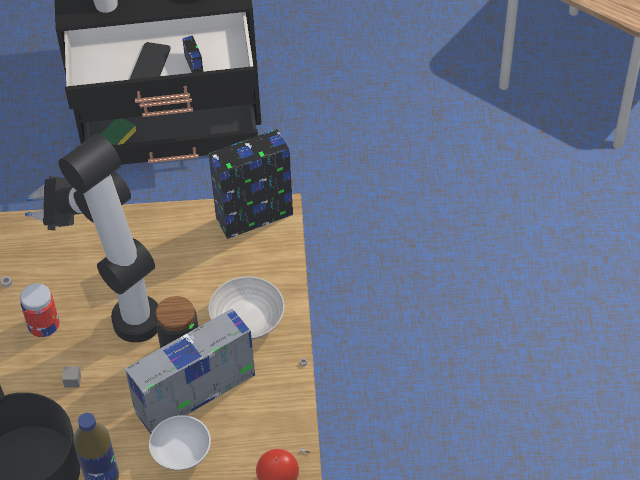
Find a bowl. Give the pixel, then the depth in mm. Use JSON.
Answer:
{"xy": [250, 303], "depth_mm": 3004}

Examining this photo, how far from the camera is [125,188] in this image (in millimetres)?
2853

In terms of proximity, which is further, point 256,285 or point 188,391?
point 256,285

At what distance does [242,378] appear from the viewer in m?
2.884

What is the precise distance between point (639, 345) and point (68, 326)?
1.546 m

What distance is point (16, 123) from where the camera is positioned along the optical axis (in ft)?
14.156

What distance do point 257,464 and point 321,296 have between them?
1227 millimetres

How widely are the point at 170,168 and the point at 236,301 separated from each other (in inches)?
49.64

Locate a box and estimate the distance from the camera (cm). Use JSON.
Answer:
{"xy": [251, 183], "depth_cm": 300.8}

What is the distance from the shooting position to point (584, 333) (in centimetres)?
383.5

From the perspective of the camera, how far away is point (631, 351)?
3.799 meters

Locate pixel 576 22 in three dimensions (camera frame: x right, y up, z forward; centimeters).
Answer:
(76.8, 65.1, 451.9)

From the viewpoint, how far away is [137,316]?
114.94 inches

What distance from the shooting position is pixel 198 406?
2.858 metres

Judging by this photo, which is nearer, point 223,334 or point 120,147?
point 223,334

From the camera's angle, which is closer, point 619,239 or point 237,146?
point 237,146

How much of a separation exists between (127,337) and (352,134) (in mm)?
1484

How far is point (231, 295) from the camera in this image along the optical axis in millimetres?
3006

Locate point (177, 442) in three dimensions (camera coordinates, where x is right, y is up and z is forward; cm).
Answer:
(-26.6, -37.7, 281.4)
